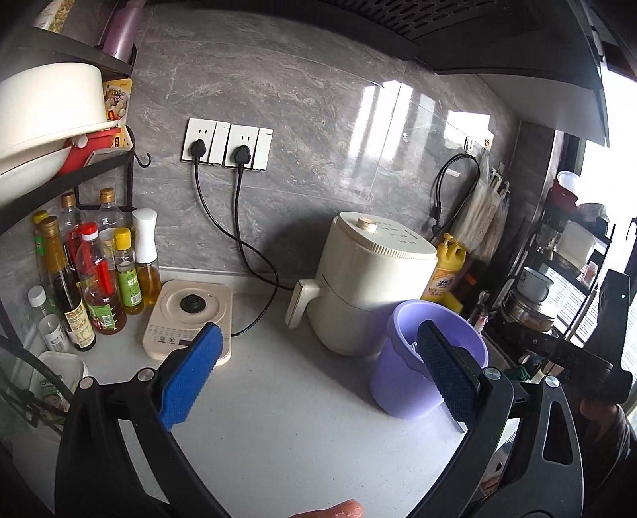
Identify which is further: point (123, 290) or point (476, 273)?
point (476, 273)

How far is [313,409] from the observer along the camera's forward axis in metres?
0.36

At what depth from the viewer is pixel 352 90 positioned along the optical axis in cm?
44.1

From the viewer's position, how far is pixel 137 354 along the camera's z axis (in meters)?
0.33

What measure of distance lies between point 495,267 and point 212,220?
0.91 meters

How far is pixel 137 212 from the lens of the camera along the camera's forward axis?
1.221 feet

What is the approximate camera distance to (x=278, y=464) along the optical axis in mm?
252

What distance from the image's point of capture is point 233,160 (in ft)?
1.44

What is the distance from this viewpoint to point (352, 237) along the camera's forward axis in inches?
16.52

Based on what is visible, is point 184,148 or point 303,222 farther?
point 303,222

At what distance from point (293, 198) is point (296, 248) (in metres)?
0.13

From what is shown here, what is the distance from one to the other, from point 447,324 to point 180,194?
60.6cm

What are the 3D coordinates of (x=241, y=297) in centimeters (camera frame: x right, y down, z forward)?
(-18.6, 10.2, 57.1)

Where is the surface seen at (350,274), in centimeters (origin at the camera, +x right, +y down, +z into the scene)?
(5.6, 3.3, 42.1)

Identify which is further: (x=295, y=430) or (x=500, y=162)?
(x=500, y=162)

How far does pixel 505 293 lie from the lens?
694mm

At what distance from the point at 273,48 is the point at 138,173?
1.222 ft

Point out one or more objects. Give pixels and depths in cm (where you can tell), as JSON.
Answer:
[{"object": "lilac plastic bucket", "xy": [400, 375], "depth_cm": 33.1}, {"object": "cream bowl", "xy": [44, 108]}, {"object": "black wire rack", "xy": [100, 167]}]
